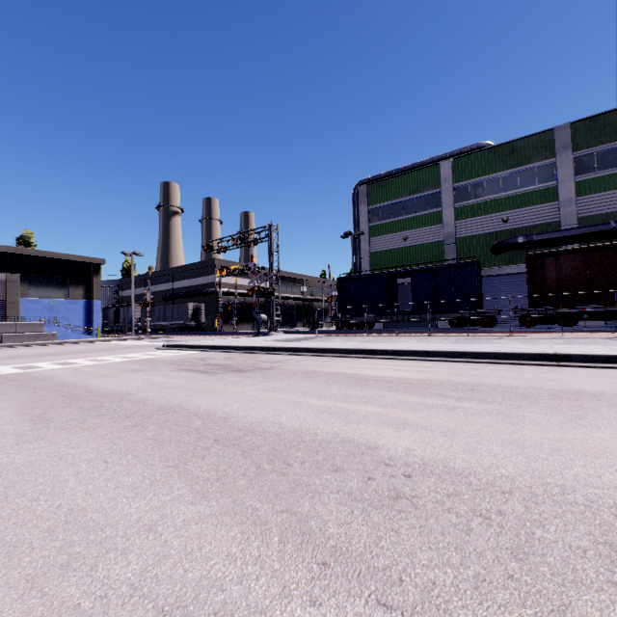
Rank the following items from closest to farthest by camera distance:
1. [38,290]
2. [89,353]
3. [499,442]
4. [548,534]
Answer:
[548,534]
[499,442]
[89,353]
[38,290]

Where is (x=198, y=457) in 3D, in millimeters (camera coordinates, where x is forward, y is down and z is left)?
(2848, 1375, 1019)

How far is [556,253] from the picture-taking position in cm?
1884

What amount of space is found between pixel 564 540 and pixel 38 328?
37749mm

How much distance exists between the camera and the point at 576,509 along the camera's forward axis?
191cm

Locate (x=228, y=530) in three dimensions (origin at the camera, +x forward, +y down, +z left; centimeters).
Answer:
(182, 131, 47)

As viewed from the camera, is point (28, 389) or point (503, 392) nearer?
point (503, 392)

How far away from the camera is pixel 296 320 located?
2404 inches

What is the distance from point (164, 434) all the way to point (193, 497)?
155 cm

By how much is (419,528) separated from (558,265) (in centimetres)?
2279

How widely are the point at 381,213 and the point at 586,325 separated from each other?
61.3 feet

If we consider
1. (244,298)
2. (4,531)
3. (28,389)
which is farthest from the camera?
(244,298)

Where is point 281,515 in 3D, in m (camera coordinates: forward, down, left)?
(1.95, 1.31, 0.17)

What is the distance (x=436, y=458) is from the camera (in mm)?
2676

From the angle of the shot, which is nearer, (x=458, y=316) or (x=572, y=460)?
(x=572, y=460)

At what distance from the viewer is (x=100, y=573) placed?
1530mm

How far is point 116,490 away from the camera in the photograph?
231 cm

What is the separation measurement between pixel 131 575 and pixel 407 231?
30868 millimetres

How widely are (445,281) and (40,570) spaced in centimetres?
2405

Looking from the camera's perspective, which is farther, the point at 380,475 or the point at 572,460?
the point at 572,460

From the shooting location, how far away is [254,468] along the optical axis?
2.60 m

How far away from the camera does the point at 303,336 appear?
21.2 metres

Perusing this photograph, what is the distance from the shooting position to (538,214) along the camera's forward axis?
23.6 meters
